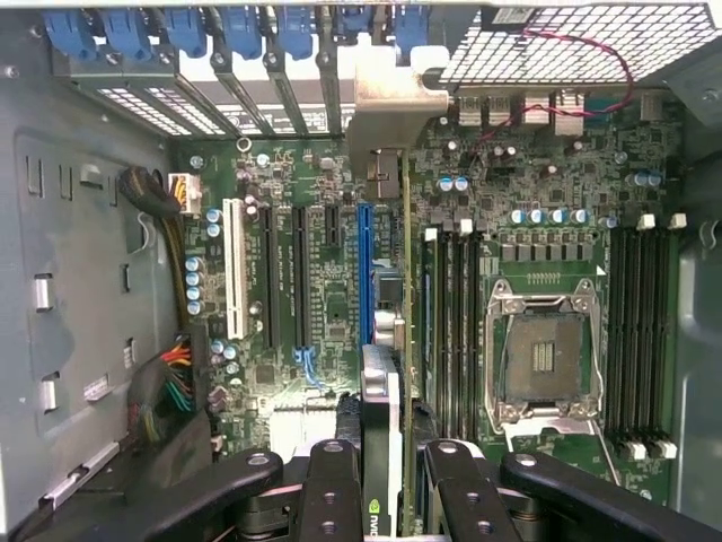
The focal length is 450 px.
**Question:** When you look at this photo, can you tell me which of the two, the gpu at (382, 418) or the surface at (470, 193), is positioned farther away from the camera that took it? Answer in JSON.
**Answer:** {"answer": "surface at (470, 193)"}

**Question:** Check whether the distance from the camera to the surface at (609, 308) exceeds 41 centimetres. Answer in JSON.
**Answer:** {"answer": false}

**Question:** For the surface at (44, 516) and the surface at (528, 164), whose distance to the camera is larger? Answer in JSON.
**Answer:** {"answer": "surface at (528, 164)"}

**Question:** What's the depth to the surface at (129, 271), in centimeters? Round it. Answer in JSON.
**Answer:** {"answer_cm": 23}

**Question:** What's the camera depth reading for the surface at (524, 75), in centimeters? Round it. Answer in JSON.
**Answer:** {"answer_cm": 23}

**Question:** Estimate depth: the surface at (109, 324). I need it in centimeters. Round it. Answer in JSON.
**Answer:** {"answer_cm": 21}

